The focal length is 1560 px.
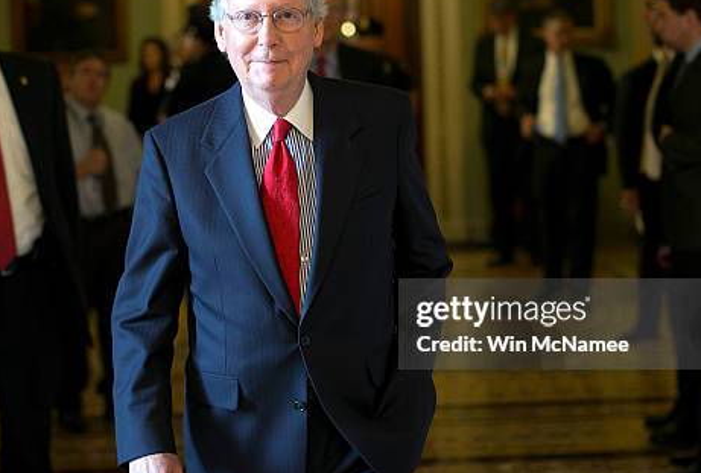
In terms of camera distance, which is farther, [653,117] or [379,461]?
[653,117]

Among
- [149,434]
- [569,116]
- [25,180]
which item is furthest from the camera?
[569,116]

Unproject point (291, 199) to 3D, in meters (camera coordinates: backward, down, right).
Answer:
(-2.74, -0.06, -0.10)

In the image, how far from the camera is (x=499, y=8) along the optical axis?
11675 mm

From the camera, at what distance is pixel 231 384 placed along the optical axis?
275 cm

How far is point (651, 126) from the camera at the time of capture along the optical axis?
6200 millimetres

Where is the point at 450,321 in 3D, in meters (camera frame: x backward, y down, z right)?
(-3.68, 0.20, 0.24)

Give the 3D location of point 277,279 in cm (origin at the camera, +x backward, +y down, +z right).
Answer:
(-268, 7, -13)

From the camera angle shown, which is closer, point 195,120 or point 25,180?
point 195,120

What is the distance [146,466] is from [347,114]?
715mm

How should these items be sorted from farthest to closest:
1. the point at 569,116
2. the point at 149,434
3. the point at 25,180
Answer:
the point at 569,116
the point at 25,180
the point at 149,434

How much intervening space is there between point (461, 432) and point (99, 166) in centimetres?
187

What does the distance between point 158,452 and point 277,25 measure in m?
0.76

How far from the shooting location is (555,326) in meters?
4.56

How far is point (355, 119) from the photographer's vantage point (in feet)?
9.17

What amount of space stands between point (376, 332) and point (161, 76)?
24.8ft

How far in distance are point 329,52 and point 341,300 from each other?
9.81 ft

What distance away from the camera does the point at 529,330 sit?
4352 millimetres

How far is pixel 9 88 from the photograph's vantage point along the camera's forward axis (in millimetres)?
4408

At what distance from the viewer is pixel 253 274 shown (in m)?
2.70

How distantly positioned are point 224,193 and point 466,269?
883 centimetres

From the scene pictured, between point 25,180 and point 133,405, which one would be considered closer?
point 133,405

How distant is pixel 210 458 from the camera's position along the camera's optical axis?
2.80 metres
